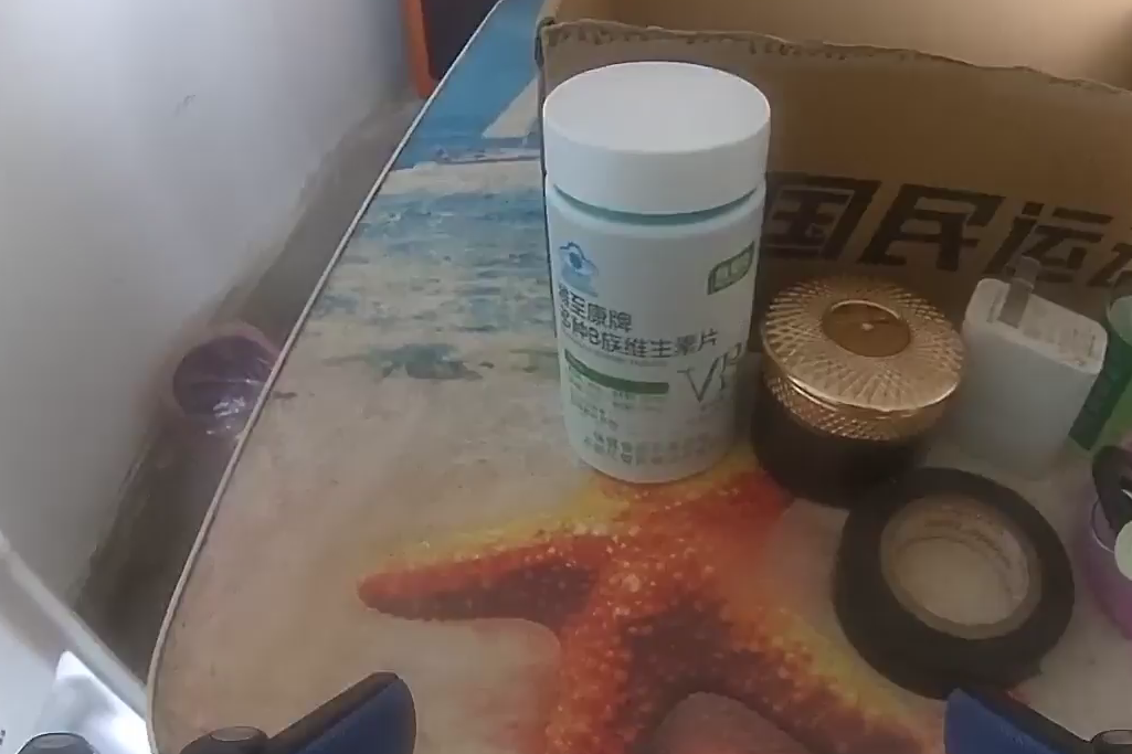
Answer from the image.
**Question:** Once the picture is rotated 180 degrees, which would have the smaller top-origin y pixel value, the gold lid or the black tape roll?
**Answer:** The black tape roll.

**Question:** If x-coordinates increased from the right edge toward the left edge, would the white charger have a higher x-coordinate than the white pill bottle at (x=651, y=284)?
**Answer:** No.

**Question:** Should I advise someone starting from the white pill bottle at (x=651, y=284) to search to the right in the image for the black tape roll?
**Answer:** Yes.

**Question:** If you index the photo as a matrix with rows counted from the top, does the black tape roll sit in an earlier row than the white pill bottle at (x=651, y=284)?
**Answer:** No.

